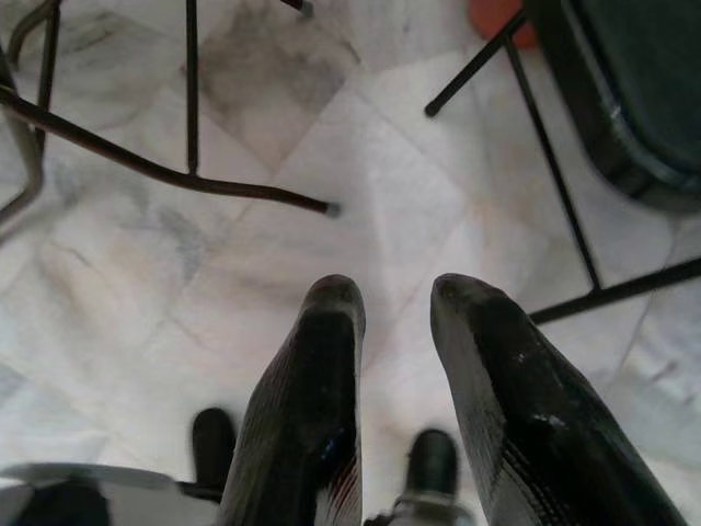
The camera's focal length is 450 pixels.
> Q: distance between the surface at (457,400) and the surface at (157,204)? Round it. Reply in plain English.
It's about 82 cm.
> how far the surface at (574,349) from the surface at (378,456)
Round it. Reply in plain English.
I'd say 35 cm.
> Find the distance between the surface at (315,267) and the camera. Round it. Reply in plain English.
75 cm from the camera.
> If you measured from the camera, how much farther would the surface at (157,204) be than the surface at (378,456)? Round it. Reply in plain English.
It's 16 cm deeper.
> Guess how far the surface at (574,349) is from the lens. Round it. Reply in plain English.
The depth is 69 cm.
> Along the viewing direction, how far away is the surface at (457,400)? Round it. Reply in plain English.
Roughly 9 cm from the viewpoint.
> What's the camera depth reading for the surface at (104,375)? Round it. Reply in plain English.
That's 72 cm.
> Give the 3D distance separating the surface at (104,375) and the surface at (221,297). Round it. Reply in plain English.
Roughly 22 cm in a straight line.
